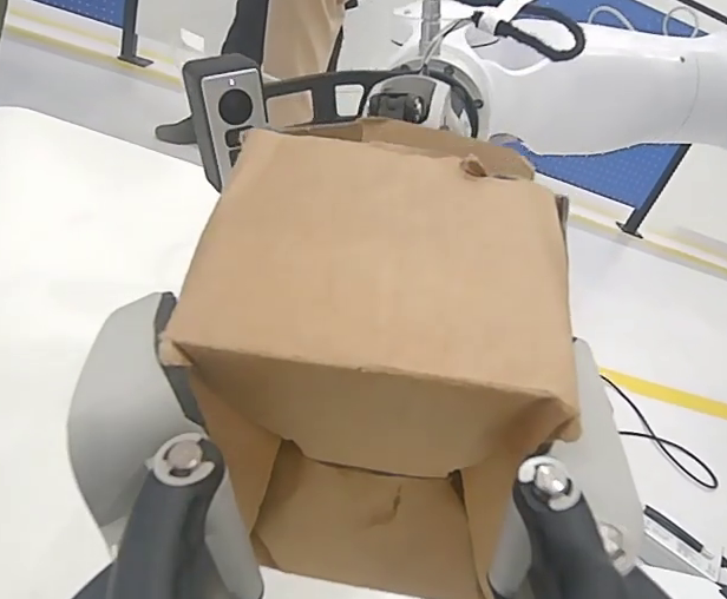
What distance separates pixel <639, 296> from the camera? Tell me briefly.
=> It's roughly 259.3 centimeters from the lens.
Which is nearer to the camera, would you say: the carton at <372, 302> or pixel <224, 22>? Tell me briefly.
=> It looks like the carton at <372, 302> is nearer.
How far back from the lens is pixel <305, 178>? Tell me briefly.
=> About 13.2 centimeters from the camera.
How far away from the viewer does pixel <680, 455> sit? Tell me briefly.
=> 163.7 centimeters from the camera.
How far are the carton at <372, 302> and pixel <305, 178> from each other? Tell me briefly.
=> It comes to 3.8 centimeters.
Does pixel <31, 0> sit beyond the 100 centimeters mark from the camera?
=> Yep
